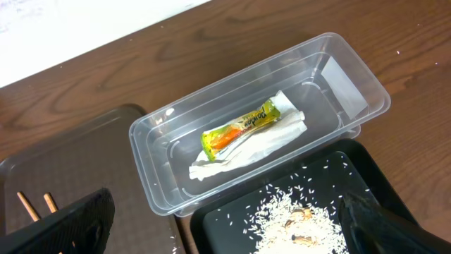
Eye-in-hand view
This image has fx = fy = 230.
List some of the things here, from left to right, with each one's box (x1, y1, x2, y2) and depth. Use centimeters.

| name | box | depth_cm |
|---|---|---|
| dark brown tray | [0, 106, 185, 254] | 41.2 |
| white paper sheet | [0, 0, 209, 87] | 42.3 |
| wooden chopstick | [17, 191, 40, 222] | 38.8 |
| wooden chopstick | [44, 193, 58, 213] | 39.5 |
| clear plastic container | [130, 33, 390, 217] | 36.6 |
| white tissue | [189, 111, 307, 181] | 35.4 |
| black tray | [190, 140, 418, 254] | 34.5 |
| yellow snack wrapper | [201, 91, 297, 162] | 35.3 |
| white paper sheet | [321, 56, 368, 119] | 33.6 |

